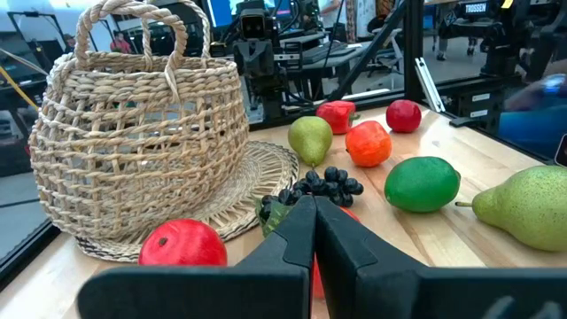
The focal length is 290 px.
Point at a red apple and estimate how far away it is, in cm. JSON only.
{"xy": [402, 112], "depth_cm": 54.6}
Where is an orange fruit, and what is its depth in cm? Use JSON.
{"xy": [368, 142], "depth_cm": 43.1}
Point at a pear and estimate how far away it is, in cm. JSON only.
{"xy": [310, 133], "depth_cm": 49.6}
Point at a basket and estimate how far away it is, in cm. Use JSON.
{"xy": [138, 137], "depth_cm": 32.8}
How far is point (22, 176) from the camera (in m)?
3.18
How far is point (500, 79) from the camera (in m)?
0.72
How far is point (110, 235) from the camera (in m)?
0.36
